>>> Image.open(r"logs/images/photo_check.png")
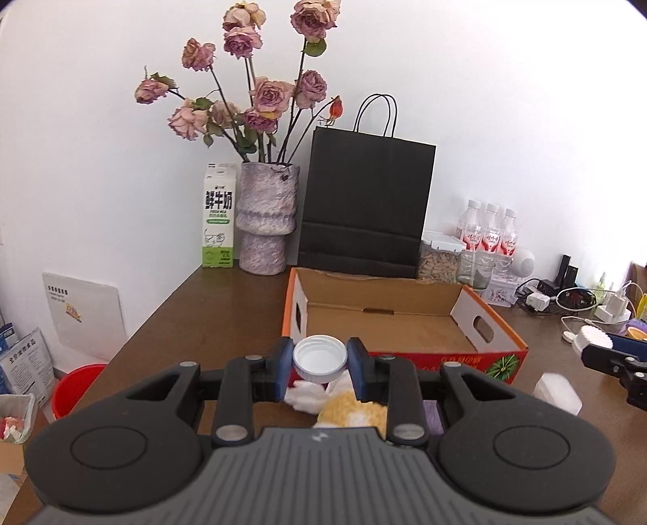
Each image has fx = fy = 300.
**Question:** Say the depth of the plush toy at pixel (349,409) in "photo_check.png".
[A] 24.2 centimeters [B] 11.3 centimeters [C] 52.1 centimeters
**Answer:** A

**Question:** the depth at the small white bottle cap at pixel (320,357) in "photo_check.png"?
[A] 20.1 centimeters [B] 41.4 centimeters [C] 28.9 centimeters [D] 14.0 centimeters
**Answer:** D

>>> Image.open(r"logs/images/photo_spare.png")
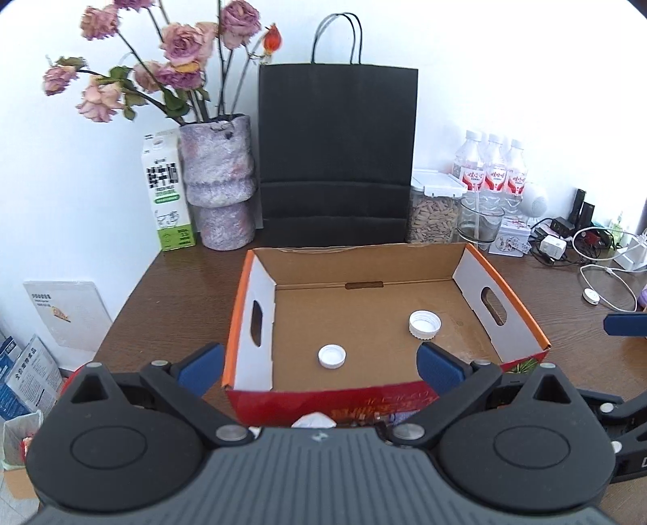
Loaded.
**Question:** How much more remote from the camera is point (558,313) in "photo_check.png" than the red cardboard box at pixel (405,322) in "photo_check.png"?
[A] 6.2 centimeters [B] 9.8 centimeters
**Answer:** B

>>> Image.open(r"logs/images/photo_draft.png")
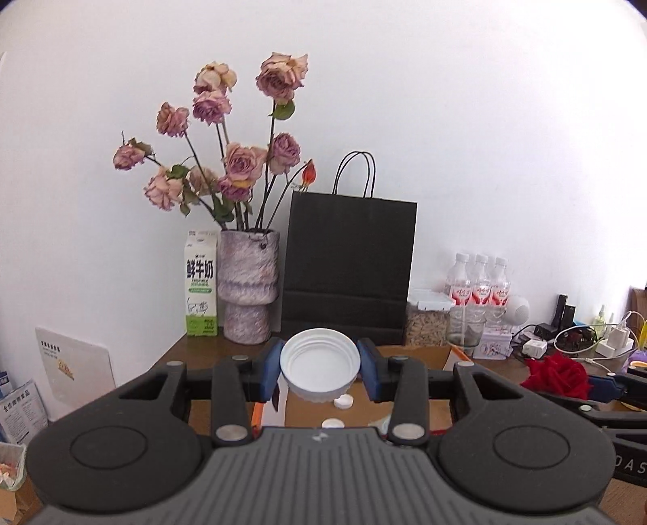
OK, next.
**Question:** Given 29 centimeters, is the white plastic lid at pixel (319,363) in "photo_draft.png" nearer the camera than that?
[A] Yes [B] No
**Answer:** A

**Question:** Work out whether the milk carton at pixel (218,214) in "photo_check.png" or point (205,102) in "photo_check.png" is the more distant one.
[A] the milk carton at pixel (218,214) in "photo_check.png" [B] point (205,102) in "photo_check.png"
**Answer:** A

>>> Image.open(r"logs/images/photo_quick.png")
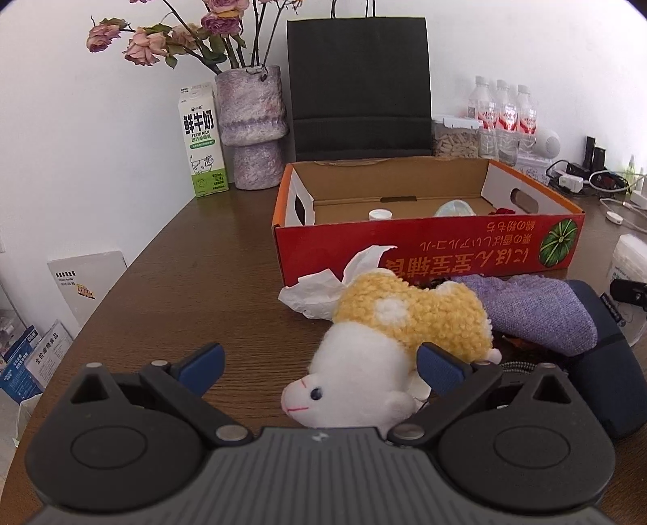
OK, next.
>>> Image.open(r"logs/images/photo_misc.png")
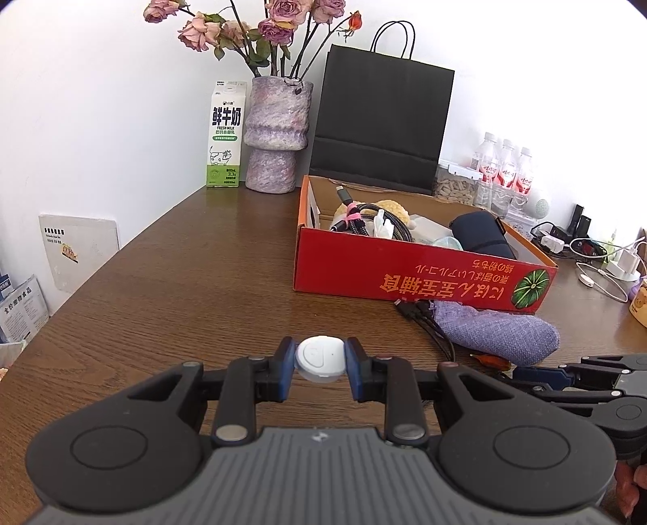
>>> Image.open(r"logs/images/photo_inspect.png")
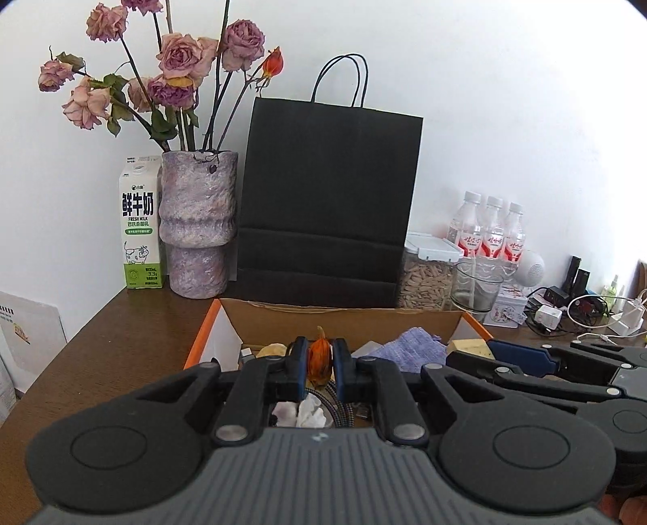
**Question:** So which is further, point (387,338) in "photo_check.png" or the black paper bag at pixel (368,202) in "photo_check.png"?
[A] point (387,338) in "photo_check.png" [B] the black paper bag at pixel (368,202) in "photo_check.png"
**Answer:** B

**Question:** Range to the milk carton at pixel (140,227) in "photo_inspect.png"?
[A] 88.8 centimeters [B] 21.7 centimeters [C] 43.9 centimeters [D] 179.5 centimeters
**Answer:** C

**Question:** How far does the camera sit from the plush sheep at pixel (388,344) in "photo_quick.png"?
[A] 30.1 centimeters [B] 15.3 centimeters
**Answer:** B

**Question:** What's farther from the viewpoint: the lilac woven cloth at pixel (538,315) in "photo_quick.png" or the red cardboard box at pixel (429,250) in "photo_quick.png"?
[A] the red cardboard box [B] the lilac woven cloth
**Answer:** A

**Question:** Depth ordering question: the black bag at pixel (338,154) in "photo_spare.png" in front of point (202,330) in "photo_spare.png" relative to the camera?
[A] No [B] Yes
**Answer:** A

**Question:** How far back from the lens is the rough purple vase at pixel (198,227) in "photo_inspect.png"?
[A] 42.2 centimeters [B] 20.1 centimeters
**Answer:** A

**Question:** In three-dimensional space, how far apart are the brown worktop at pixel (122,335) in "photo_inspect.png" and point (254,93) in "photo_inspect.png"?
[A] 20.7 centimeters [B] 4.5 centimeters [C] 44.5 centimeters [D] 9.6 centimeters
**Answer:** C

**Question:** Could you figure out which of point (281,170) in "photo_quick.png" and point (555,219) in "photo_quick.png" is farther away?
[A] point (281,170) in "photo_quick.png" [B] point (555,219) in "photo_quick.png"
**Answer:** A

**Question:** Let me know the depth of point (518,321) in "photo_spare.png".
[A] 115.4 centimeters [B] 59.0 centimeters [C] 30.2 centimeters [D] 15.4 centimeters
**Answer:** C

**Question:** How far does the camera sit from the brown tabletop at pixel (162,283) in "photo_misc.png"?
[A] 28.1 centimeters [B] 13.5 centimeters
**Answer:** A

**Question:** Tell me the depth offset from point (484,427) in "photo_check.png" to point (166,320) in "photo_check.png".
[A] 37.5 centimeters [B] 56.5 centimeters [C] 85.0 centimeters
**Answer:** A

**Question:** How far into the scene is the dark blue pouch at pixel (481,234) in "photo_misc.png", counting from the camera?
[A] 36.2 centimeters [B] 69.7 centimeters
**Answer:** A

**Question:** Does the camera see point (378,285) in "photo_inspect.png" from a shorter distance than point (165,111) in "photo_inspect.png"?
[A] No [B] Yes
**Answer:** A

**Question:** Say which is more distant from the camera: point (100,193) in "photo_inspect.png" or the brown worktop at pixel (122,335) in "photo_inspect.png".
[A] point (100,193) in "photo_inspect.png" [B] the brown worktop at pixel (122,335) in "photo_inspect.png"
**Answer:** A

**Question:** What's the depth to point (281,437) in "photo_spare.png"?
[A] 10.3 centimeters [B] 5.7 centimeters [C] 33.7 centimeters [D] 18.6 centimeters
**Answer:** B

